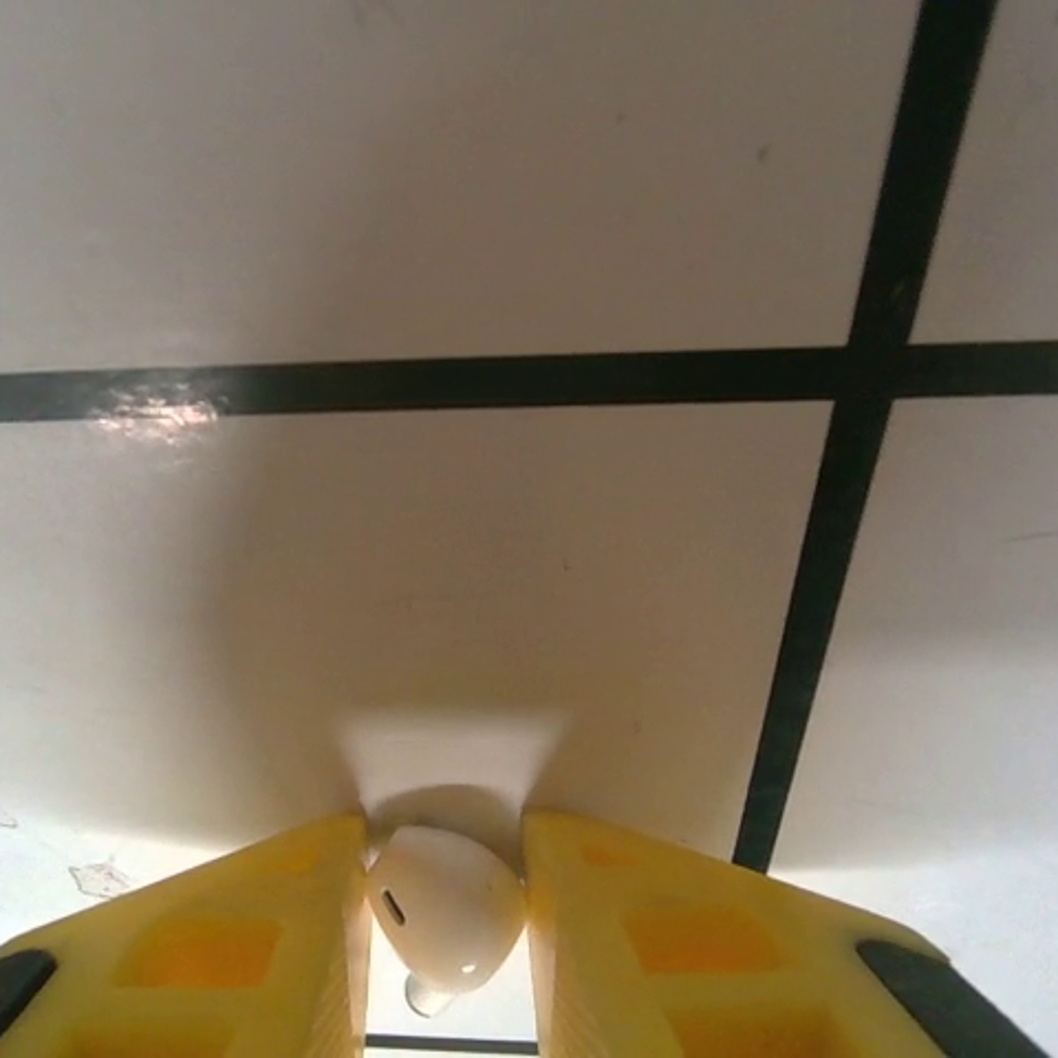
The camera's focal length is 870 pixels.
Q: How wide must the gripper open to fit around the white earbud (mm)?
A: 15 millimeters
